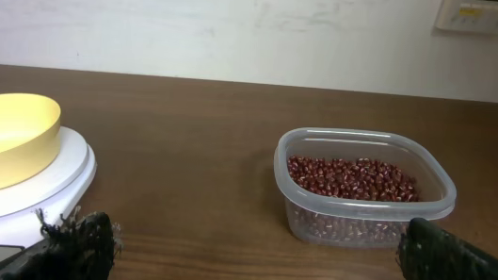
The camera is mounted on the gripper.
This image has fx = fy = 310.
Query: Is the scale at pixel (1, 223) further left than the gripper is? Yes or no?
Result: yes
Query: Which way is the pale yellow bowl at pixel (11, 121), left or right of the gripper jaws?
Result: left
